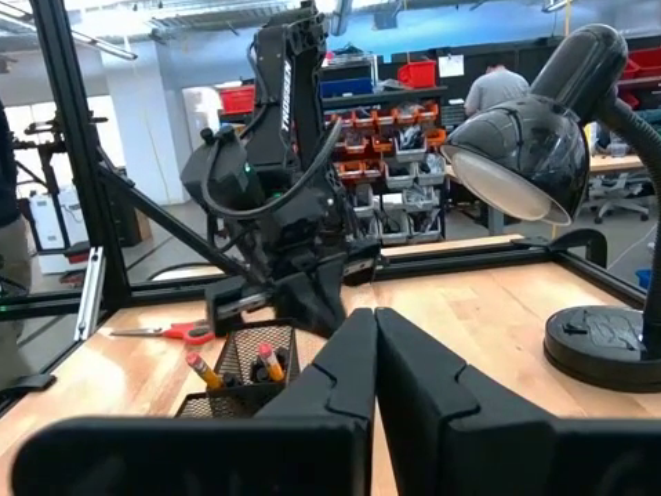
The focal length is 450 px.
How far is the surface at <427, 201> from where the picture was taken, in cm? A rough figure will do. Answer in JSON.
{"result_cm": 226}
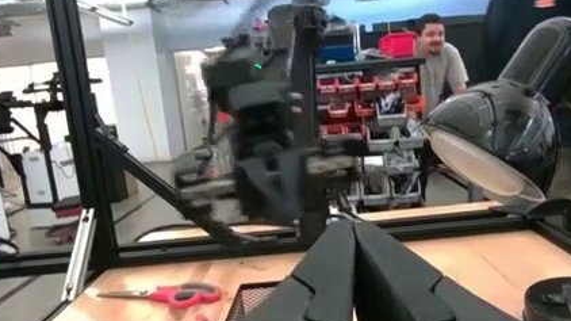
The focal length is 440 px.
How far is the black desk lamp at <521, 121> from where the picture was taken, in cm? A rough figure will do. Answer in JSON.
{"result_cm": 36}
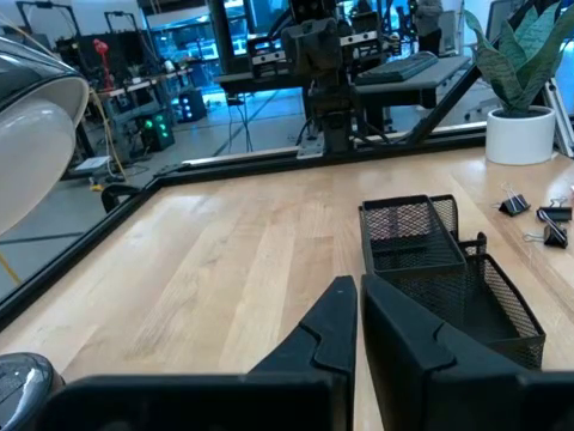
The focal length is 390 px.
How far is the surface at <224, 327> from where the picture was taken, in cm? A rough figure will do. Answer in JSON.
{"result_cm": 37}
